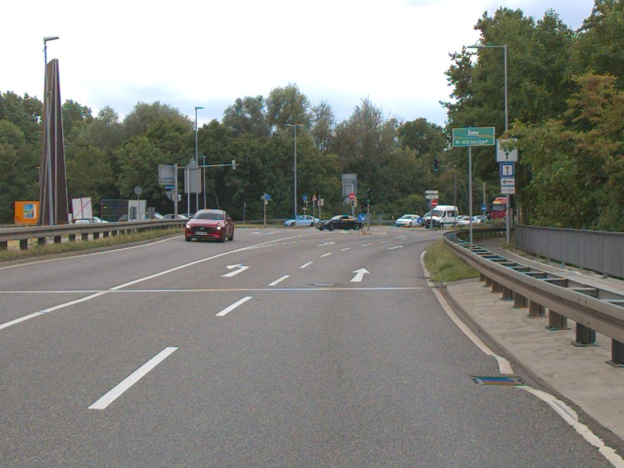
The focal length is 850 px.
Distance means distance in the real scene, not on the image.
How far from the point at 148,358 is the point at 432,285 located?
439 inches

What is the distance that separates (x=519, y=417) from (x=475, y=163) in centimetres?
3443

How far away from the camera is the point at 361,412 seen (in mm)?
6726

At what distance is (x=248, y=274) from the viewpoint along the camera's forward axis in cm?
2057

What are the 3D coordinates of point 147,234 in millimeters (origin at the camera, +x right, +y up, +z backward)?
(-6875, -29, -35545)

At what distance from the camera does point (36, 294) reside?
14.6m

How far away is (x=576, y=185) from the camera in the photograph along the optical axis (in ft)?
116

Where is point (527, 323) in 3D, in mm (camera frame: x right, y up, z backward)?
(2866, -1135, -11461)

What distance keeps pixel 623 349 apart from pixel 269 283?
1091 cm

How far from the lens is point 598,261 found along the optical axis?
64.9ft

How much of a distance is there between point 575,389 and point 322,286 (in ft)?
35.1

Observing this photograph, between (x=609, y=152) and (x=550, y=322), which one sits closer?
(x=550, y=322)

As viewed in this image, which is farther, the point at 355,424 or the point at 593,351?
the point at 593,351

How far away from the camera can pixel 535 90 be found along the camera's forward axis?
34.3 metres

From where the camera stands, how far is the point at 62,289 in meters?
15.7

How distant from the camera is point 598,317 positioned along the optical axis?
26.5ft

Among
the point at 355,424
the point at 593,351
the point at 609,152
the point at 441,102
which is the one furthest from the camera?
the point at 441,102

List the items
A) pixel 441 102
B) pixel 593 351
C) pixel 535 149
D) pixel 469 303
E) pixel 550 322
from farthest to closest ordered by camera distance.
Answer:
1. pixel 441 102
2. pixel 535 149
3. pixel 469 303
4. pixel 550 322
5. pixel 593 351

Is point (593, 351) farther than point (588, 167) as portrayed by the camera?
No

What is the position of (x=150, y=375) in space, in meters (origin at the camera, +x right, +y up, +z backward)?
(-1.45, -1.21, -7.67)

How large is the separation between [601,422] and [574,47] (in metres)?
37.0

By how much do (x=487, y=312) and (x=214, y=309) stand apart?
4.15 m

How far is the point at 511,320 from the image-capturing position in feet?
38.9
